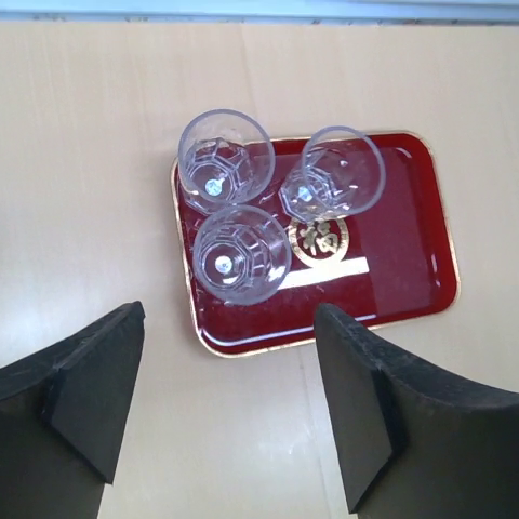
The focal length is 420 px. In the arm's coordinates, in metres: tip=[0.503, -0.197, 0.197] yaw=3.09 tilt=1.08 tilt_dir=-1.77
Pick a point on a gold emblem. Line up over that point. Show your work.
Gold emblem: pixel (318, 242)
Spot straight below the gripper: (177, 325)
Offset right in the picture ~ 0.118 m
Offset up in the picture ~ 0.069 m
Picture right, in the arm's axes = (cos(yaw), sin(yaw)) = (cos(3.09), sin(3.09)) = (-0.999, 0.052)
Picture up, in the arm's axes = (-sin(yaw), cos(yaw)) = (-0.052, -0.999)
Move = offset right * picture right + offset up * picture up = 0.118 * (-0.999, 0.052) + 0.069 * (-0.052, -0.999) = (-0.121, -0.063) m
New position = tip + move = (0.503, -0.197) + (-0.121, -0.063) = (0.382, -0.260) m
Distance to move = sqrt((-0.121)**2 + (-0.063)**2) = 0.136 m
Already lined up (within 0.02 m)? 0.136 >= 0.02, so no
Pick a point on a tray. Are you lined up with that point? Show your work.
Tray: pixel (383, 264)
Spot straight below the gripper: (177, 325)
Offset right in the picture ~ 0.179 m
Offset up in the picture ~ 0.053 m
Picture right, in the arm's axes = (cos(yaw), sin(yaw)) = (cos(3.09), sin(3.09)) = (-0.999, 0.052)
Picture up, in the arm's axes = (-sin(yaw), cos(yaw)) = (-0.052, -0.999)
Move = offset right * picture right + offset up * picture up = 0.179 * (-0.999, 0.052) + 0.053 * (-0.052, -0.999) = (-0.182, -0.044) m
New position = tip + move = (0.503, -0.197) + (-0.182, -0.044) = (0.321, -0.241) m
Distance to move = sqrt((-0.182)**2 + (-0.044)**2) = 0.187 m
Lined up (within 0.02 m)? 0.187 >= 0.02, so no
